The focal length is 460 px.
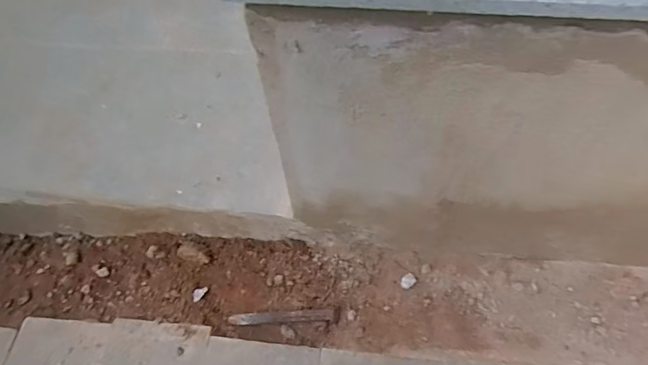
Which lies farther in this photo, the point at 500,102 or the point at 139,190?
the point at 139,190

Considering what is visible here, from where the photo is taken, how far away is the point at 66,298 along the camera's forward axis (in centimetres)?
70.4

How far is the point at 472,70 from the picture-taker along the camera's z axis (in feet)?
1.166

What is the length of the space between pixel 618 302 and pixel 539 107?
33.6cm

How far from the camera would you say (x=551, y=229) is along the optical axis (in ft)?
1.822

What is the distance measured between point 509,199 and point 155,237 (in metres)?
0.527

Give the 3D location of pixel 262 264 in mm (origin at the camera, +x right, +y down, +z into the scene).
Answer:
(-89, 118, 664)

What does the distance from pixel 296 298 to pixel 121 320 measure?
0.255 metres

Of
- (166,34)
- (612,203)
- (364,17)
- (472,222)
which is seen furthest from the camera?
(166,34)

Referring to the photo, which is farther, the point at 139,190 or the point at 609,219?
the point at 139,190

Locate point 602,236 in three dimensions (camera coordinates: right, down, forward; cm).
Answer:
(33.1, 6.4, 54.5)

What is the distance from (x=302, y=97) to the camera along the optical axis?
40.7 cm

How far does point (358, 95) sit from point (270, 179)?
0.959 feet

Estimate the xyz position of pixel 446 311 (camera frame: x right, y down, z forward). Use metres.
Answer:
(0.159, 0.168, 0.596)

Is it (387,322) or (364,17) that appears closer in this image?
(364,17)

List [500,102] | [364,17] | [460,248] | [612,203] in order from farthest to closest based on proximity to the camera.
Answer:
[460,248] > [612,203] > [500,102] > [364,17]

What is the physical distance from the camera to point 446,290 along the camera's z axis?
611mm

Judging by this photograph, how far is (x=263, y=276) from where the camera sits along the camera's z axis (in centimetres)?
65.6

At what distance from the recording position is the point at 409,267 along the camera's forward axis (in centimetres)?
63.1

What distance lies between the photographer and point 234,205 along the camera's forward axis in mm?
649

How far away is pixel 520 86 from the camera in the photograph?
0.365 metres

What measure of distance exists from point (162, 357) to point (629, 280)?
61.6cm

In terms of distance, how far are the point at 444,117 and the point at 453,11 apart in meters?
0.120
